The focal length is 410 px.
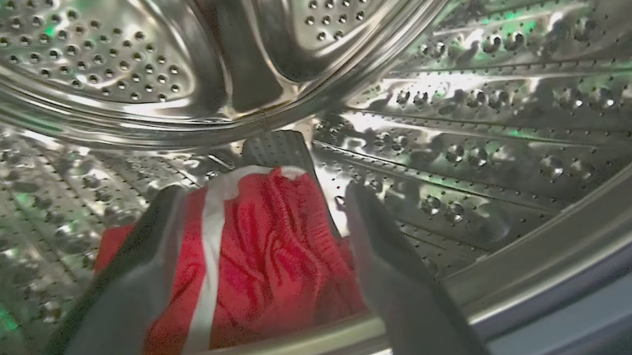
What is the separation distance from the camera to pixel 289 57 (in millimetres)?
390

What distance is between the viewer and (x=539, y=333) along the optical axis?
14.6cm

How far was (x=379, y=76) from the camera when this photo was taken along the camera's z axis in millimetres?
392

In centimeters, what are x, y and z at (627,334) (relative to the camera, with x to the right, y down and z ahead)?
(9.8, 5.0, 13.5)

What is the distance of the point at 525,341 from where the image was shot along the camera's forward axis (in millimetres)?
148

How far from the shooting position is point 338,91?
405 mm

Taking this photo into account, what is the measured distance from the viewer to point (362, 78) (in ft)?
1.311

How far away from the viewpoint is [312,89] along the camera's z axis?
0.407 m

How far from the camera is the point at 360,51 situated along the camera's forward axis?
39.6 cm

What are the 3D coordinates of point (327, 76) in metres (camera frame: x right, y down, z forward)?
(0.010, -0.101, 0.405)

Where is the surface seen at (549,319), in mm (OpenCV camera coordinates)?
(80, 49, 146)

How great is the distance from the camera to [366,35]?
15.47 inches
